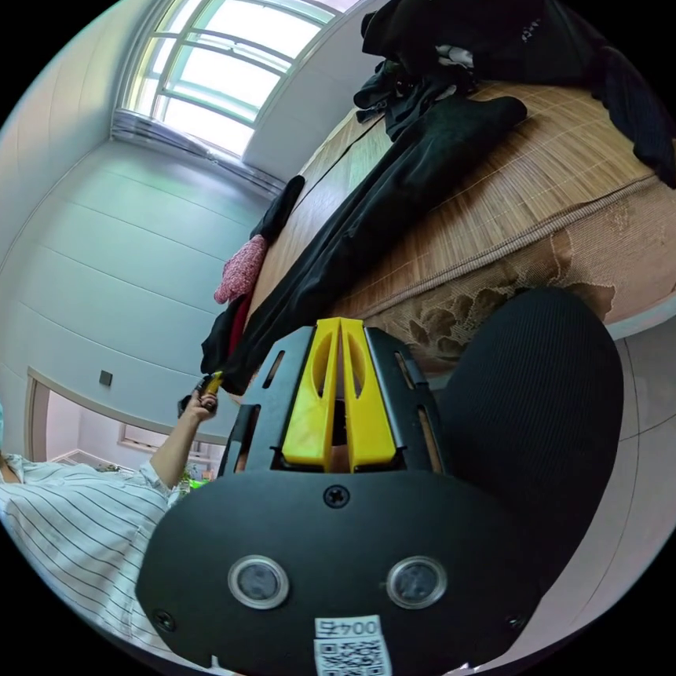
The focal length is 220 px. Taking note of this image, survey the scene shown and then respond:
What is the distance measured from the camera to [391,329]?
34.7 cm

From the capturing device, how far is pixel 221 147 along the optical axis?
7.107 feet

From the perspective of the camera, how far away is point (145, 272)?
1722 mm

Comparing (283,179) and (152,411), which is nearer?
(152,411)

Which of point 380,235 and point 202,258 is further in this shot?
point 202,258

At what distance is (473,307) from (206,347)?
1438mm

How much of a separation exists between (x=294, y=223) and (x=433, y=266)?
992 millimetres

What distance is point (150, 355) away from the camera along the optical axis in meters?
1.671

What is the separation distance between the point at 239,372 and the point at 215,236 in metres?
2.190

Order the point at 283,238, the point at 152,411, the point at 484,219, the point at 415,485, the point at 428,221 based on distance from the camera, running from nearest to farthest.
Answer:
the point at 415,485 < the point at 484,219 < the point at 428,221 < the point at 283,238 < the point at 152,411

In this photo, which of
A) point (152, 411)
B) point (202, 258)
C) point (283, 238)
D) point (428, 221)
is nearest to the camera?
point (428, 221)

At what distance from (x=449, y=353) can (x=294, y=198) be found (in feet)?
4.597

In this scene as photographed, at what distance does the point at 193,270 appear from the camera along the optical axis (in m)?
2.078

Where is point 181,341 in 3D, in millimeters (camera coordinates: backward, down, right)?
(-1897, 40, -1580)

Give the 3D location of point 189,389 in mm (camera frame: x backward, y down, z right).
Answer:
(-1860, 513, -1471)

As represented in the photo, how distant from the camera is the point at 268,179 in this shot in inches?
99.67

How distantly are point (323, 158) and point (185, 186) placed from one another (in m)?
2.301

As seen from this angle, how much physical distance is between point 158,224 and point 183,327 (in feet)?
4.287

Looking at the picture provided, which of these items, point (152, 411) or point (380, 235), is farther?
point (152, 411)

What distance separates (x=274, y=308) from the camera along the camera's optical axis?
665 mm

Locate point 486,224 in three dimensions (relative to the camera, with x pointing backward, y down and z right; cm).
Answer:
(-21.6, -14.0, 18.6)

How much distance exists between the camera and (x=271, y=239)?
137.1 centimetres

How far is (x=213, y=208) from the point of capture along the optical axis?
231.6 cm
